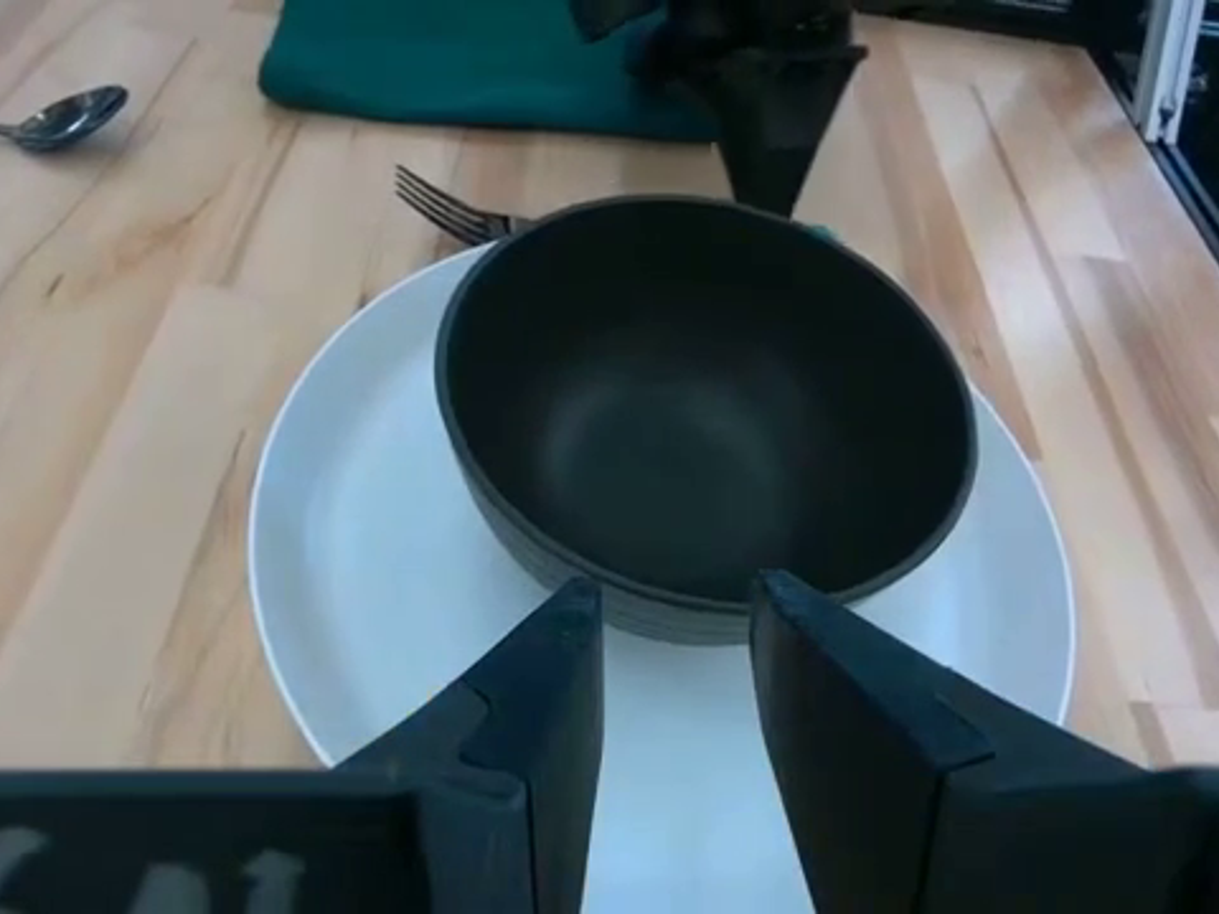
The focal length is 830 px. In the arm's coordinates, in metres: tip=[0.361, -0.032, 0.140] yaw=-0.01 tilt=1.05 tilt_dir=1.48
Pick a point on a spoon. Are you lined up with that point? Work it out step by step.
Spoon: at (57, 128)
Where the gripper would land if lowered straight down: (563, 876)
Offset right in the picture ≈ -0.233 m
Offset up in the picture ≈ 0.286 m
Picture right, in the arm's axes = (cos(yaw), sin(yaw)) = (cos(-0.01), sin(-0.01)) = (1.000, -0.010)
Picture up, in the arm's axes = (-sin(yaw), cos(yaw)) = (0.010, 1.000)
Move = offset right × picture right + offset up × picture up = -0.233 × (1.000, -0.010) + 0.286 × (0.010, 1.000) = (-0.230, 0.288) m
Target = tip + move = (0.361, -0.032) + (-0.230, 0.288) = (0.131, 0.256) m
Distance to move = √((-0.230)² + 0.288²) = 0.369 m
Lined up (within 0.02 m)? 0.369 ≥ 0.02, so no
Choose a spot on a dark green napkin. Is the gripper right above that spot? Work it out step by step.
Dark green napkin: at (427, 62)
Where the gripper would land if lowered straight down: (563, 876)
Offset right in the picture ≈ -0.084 m
Offset up in the picture ≈ 0.379 m
Picture right, in the arm's axes = (cos(yaw), sin(yaw)) = (cos(-0.01), sin(-0.01)) = (1.000, -0.010)
Picture up, in the arm's axes = (-sin(yaw), cos(yaw)) = (0.010, 1.000)
Move = offset right × picture right + offset up × picture up = -0.084 × (1.000, -0.010) + 0.379 × (0.010, 1.000) = (-0.080, 0.380) m
Target = tip + move = (0.361, -0.032) + (-0.080, 0.380) = (0.281, 0.348) m
Distance to move = √((-0.080)² + 0.380²) = 0.388 m
Lined up (within 0.02 m)? 0.388 ≥ 0.02, so no
